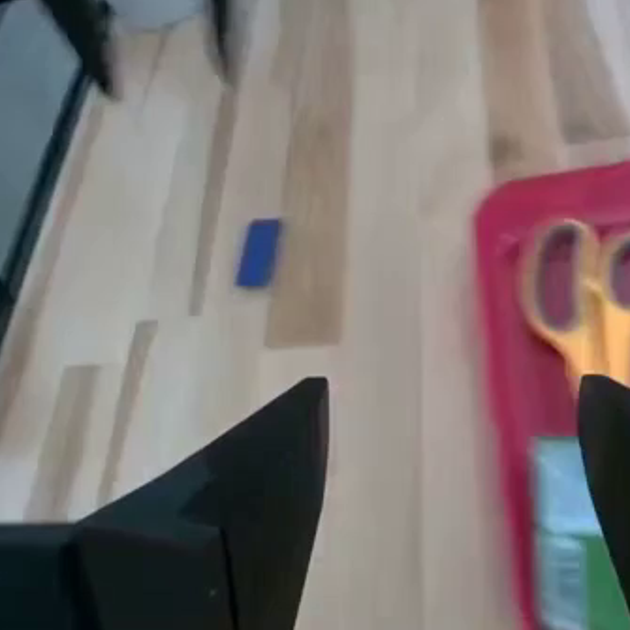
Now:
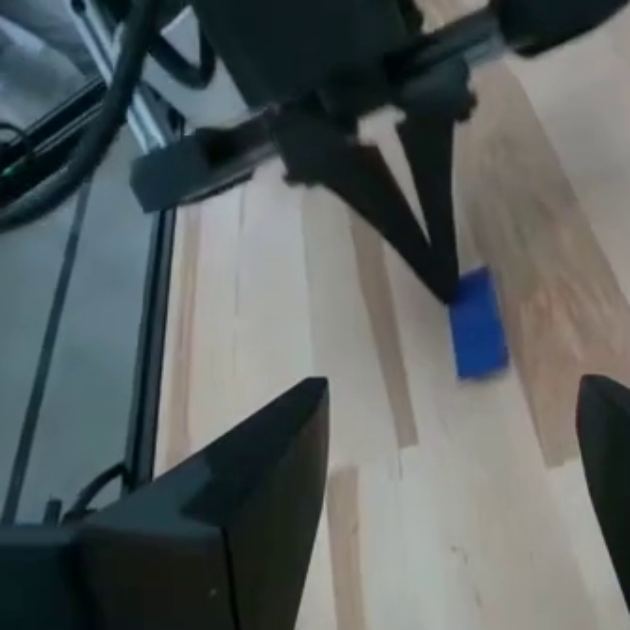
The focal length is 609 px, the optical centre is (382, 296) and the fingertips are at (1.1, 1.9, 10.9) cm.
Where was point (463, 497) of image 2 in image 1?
[214, 353]
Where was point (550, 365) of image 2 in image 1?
[288, 293]
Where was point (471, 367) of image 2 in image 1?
[246, 280]
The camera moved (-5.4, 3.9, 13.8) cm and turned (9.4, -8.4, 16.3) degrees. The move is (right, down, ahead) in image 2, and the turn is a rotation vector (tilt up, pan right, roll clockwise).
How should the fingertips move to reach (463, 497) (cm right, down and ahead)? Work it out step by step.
Same point in image 1: (214, 353)
Lens distortion: small
With the camera's turn undone = (214, 353) rotated by (-9.4, 8.4, -16.3) degrees = (339, 485)
Disparity in x = 339 - 463 = -124 px
Pixels from centre = 339 - 382 = -43 px
Depth = (focal length · move right - pixels from centre · move ahead) / disparity = (609 · (-5.4) - (-43) · 13.8) / (-124) = (-3288.6 - (-593.4)) / (-124) = -2695.2 / (-124) = 21.7 cm
Right of the camera = (x - centre x) · depth / focal length = (463 - 382) · 21.7 / 609 = 2.9 cm
Down from the camera = (y - centre y) · depth / focal length = (497 - 296) · 21.7 / 609 = 7.2 cm
From the fingertips = (right, down, depth) - fingertips = (2.9, 7.2, 21.7) - (1.1, 1.9, 10.9) = (1.8, 5.3, 10.8) cm
Would the fingertips close on that exact spot? no
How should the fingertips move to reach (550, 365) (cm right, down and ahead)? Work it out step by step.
Same point in image 1: (288, 293)
Lens distortion: small
With the camera's turn undone = (288, 293) rotated by (-9.4, 8.4, -16.3) degrees = (393, 406)
Disparity in x = 393 - 550 = -157 px
Pixels from centre = 393 - 382 = 11 px
Depth = (focal length · move right - pixels from centre · move ahead) / disparity = (609 · (-5.4) - 11 · 13.8) / (-157) = (-3288.6 - 151.8) / (-157) = -3440.4 / (-157) = 21.9 cm
Right of the camera = (x - centre x) · depth / focal length = (550 - 382) · 21.9 / 609 = 6.0 cm
Down from the camera = (y - centre y) · depth / focal length = (365 - 296) · 21.9 / 609 = 2.5 cm
From the fingertips = (right, down, depth) - fingertips = (6.0, 2.5, 21.9) - (1.1, 1.9, 10.9) = (4.9, 0.6, 11.0) cm
Would the fingertips close on that exact spot? no
